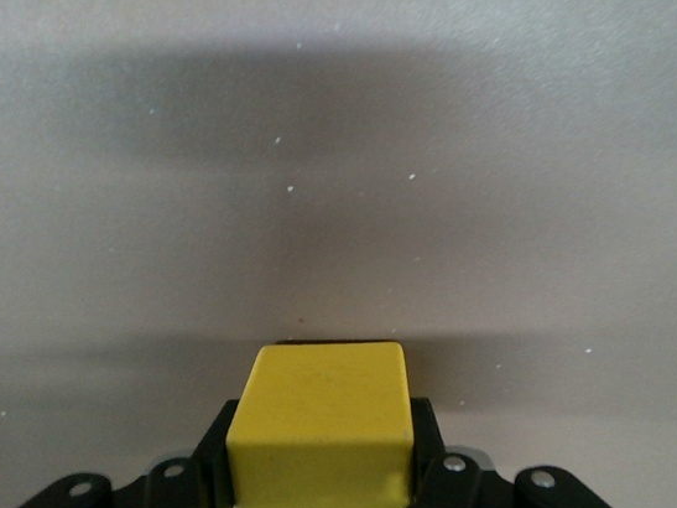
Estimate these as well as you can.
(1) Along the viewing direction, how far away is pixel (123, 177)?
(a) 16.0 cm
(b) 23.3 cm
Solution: (a) 16.0 cm
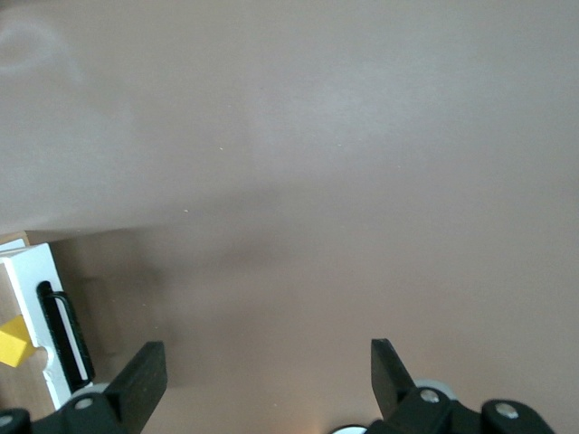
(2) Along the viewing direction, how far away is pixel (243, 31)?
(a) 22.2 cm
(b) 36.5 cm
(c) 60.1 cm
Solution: (c) 60.1 cm
